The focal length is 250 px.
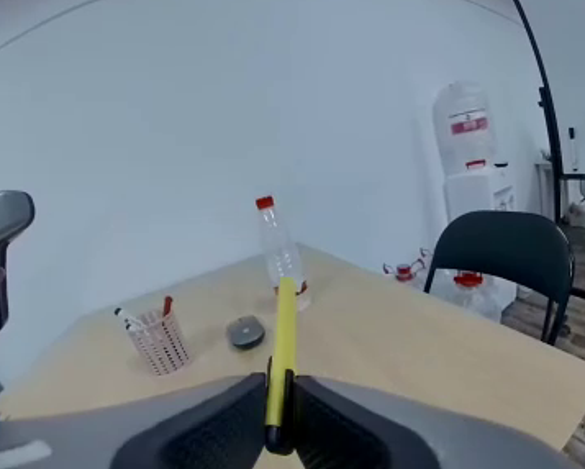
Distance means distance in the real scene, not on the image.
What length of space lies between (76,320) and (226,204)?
0.78 meters

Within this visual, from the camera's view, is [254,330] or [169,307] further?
[254,330]

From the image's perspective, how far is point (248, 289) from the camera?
0.65m

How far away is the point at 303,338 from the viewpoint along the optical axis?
14.44 inches

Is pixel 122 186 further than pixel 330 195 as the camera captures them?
No

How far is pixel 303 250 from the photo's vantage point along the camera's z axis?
2.910 ft

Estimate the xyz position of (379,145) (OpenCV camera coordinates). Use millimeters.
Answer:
(403, -419, 1106)

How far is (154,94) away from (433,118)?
1322mm

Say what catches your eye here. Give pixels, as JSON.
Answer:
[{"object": "yellow utility knife", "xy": [282, 322]}]

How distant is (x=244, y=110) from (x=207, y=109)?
14.5cm

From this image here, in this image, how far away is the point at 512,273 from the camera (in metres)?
0.53

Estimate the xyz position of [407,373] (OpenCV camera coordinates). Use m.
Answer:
(0.132, 0.155, 0.243)

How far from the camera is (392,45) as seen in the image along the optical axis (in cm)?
107.2

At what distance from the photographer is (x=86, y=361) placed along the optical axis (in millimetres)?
425

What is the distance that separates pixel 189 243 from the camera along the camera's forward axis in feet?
3.01

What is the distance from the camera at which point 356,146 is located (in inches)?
42.27

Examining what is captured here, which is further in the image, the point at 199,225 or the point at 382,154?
the point at 382,154

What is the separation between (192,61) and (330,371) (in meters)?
1.11
